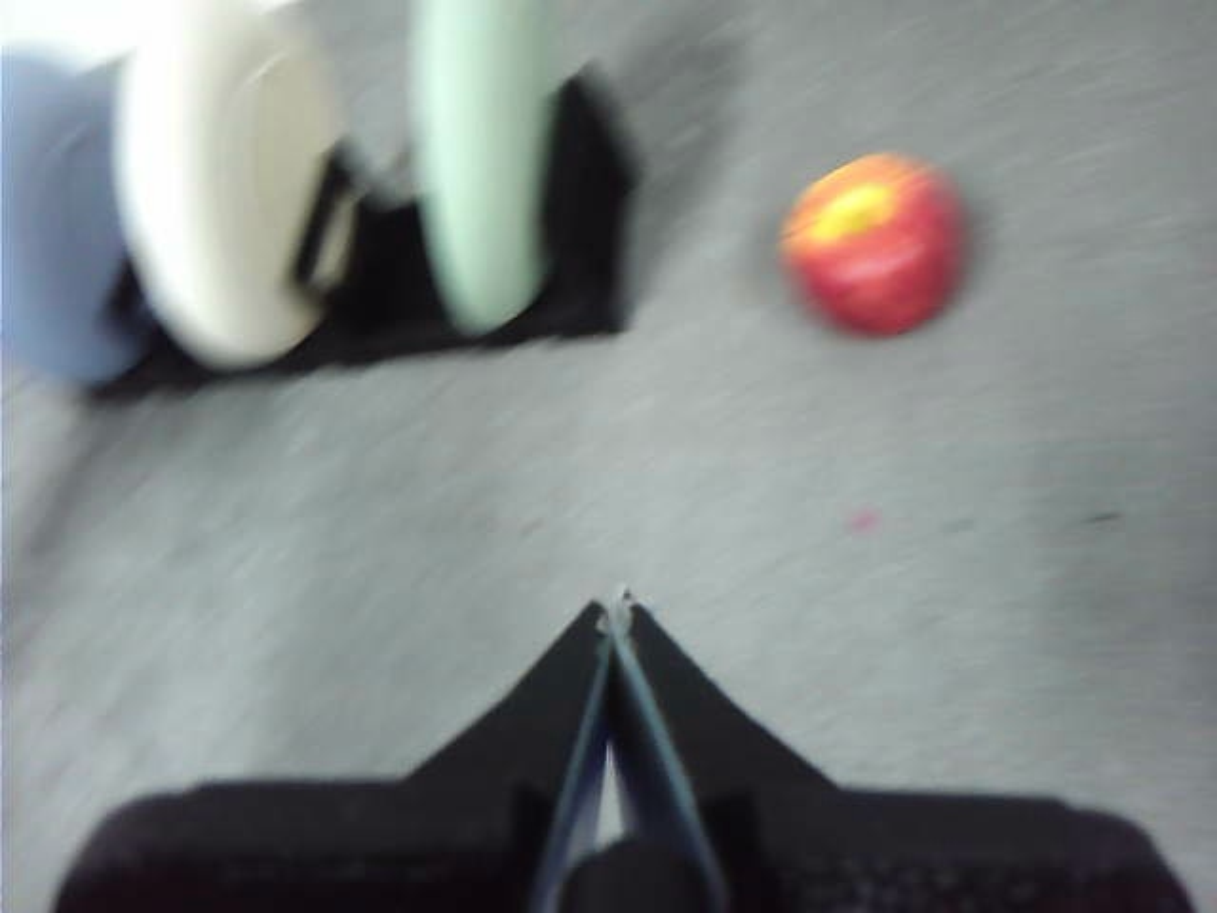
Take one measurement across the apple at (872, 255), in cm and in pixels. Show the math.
Real size ≈ 7.7 cm
Edges: (872, 155), (872, 335)
Size in pixels = 335 - 155 = 180 px
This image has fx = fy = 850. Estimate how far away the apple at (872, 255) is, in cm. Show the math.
Distance from the camera = focal length · real size / size in pixels = 850 · 7.7 / 180 = 36.4 cm
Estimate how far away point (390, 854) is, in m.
0.052
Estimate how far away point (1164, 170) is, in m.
0.390
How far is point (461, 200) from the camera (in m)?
0.338
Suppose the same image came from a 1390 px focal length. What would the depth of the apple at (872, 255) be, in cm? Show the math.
Distance from the camera = focal length · real size / size in pixels = 1390 · 7.7 / 180 = 59.5 cm
